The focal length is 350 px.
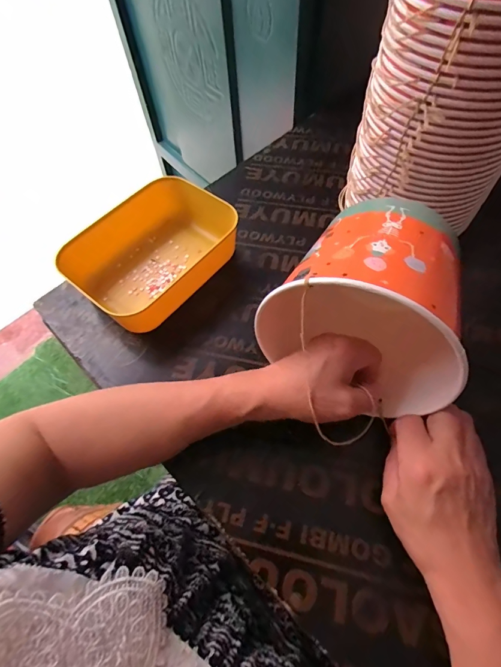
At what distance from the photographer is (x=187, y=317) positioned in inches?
16.04

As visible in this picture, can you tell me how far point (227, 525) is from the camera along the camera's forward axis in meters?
0.302

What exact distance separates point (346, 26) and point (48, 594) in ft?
2.372

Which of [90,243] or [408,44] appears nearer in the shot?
[408,44]

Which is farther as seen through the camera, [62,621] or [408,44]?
[408,44]

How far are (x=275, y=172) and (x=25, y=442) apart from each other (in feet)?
1.551

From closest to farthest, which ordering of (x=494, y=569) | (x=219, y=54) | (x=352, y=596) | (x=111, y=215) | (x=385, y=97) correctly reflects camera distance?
(x=494, y=569), (x=352, y=596), (x=385, y=97), (x=111, y=215), (x=219, y=54)

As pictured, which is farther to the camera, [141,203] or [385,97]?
[141,203]

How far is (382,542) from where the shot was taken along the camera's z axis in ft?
0.946

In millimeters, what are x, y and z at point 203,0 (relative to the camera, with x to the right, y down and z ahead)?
(-86, -607, 631)

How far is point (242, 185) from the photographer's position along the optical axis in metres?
0.513

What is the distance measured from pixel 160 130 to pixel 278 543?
1299 mm

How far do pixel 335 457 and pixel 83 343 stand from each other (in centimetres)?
30.0

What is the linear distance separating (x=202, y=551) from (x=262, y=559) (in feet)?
0.368

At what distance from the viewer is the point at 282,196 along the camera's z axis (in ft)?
1.649

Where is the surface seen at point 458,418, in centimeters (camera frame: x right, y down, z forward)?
(16.7, 6.8, 27.8)

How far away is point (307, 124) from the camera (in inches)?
23.34

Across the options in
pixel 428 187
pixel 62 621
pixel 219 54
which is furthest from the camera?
pixel 219 54

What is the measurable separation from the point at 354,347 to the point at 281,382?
2.70 inches

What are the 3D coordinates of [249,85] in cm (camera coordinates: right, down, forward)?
(-0.3, -49.8, 69.7)

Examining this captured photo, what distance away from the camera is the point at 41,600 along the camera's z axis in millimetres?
198

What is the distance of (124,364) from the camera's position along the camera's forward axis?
1.263 feet

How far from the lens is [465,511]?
0.245 meters
